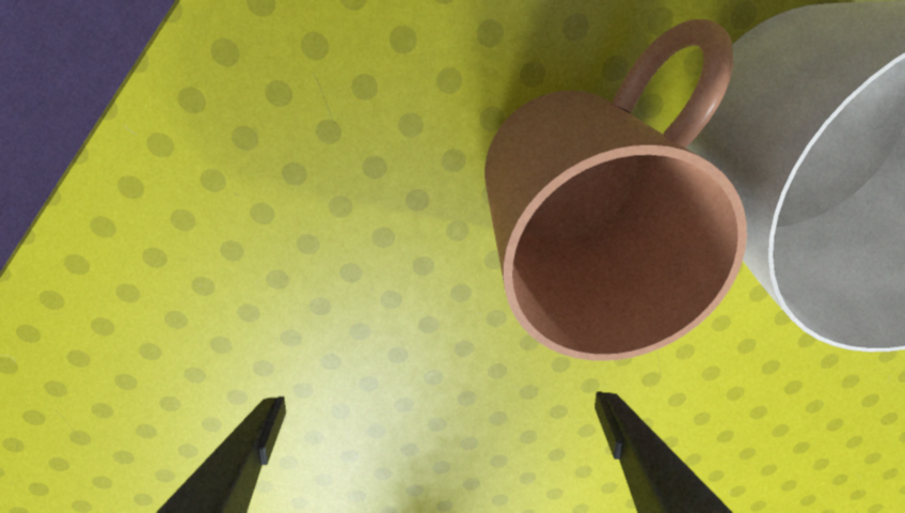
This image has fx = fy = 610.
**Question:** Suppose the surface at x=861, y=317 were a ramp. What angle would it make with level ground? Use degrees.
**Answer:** 86

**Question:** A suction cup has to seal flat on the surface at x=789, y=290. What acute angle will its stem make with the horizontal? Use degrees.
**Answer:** 5

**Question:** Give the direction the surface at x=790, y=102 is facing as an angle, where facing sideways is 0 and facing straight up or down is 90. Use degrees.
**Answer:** 4

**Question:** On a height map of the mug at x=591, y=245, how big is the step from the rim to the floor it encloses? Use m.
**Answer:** 0.090

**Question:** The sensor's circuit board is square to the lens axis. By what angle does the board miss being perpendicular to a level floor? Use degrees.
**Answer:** 60

